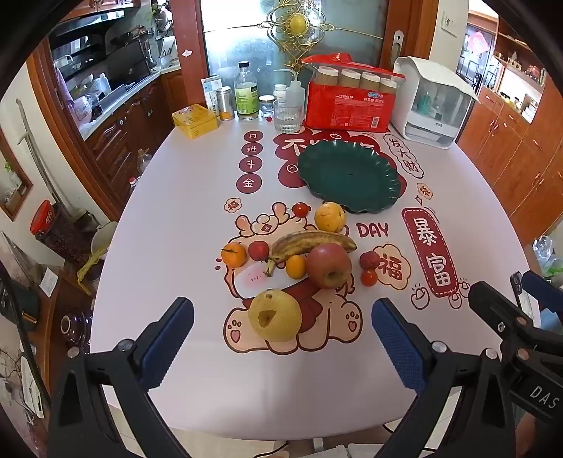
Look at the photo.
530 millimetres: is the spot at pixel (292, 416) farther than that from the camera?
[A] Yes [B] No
B
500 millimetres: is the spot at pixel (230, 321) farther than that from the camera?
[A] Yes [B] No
B
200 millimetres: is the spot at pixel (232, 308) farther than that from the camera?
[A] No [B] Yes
B
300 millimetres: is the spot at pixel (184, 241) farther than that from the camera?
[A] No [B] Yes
B
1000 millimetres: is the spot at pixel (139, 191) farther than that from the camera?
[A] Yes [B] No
B
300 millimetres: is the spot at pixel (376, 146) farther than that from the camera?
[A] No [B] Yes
B
